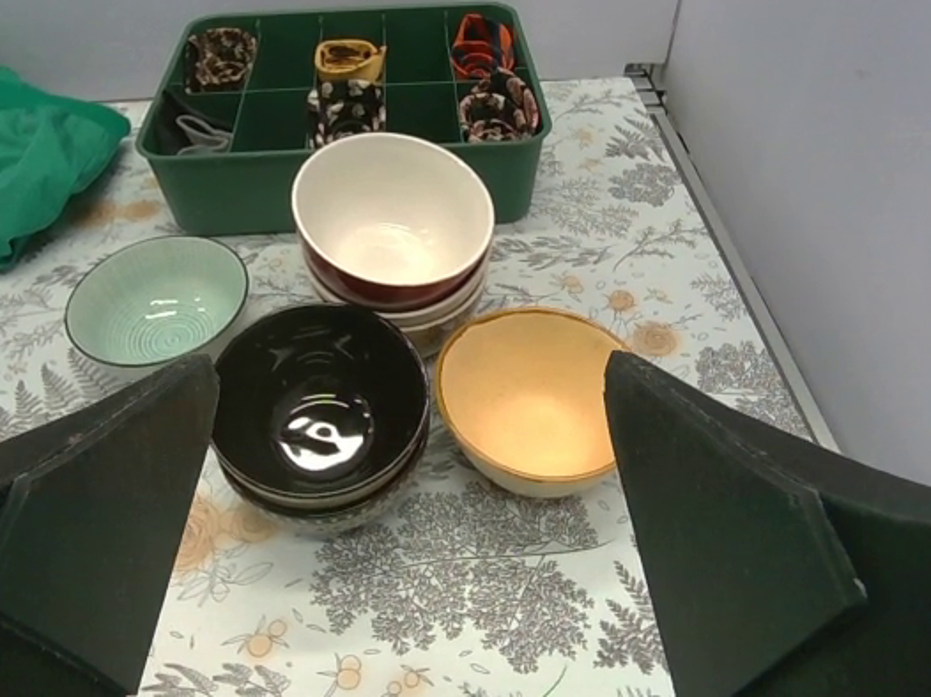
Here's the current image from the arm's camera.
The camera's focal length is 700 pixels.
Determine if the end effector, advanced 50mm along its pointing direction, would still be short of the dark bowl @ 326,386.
Yes.
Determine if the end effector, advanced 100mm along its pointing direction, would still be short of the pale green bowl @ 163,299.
Yes.
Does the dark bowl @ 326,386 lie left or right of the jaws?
Left.
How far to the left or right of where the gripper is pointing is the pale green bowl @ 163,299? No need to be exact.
Left: 7in.
